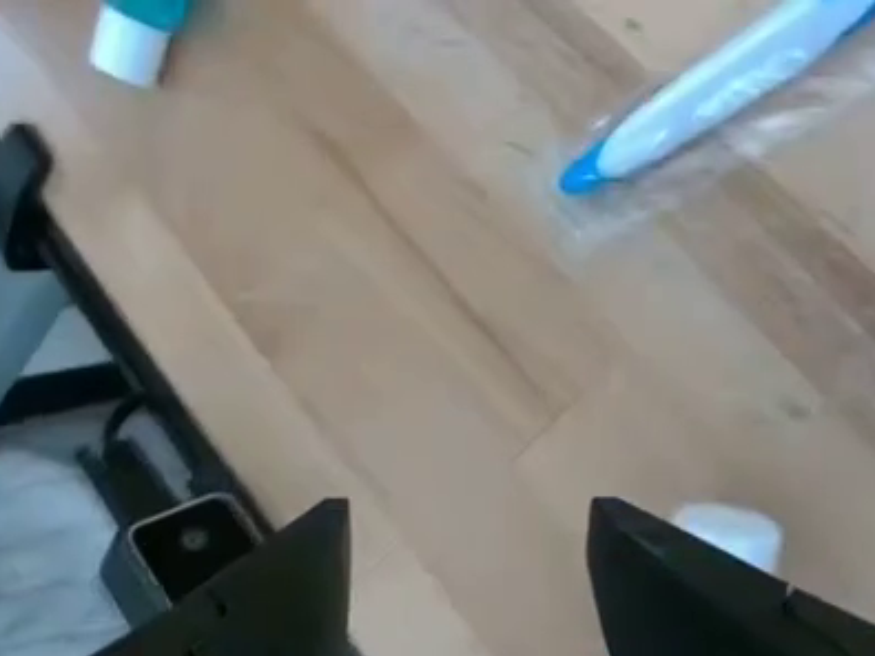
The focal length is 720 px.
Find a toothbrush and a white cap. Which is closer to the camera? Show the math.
Toothbrush: at (774, 52), depth ~ 14.2 cm
White cap: at (127, 43), depth ~ 23.9 cm
Depths: 14.2 < 23.9
Answer: toothbrush
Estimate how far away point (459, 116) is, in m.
0.188
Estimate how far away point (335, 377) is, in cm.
22.7
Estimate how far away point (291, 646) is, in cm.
7.1
